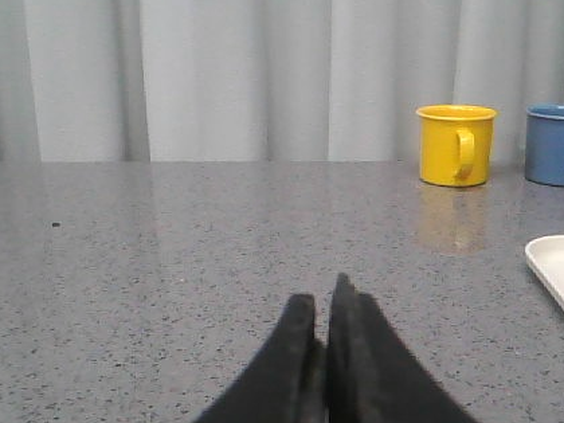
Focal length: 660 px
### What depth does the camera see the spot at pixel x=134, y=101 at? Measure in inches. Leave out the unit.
29.1

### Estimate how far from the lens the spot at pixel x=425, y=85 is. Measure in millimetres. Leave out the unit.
705

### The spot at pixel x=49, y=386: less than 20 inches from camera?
yes

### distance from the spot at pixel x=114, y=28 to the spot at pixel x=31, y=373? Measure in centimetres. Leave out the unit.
46.7

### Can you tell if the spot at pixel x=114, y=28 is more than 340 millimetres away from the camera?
yes

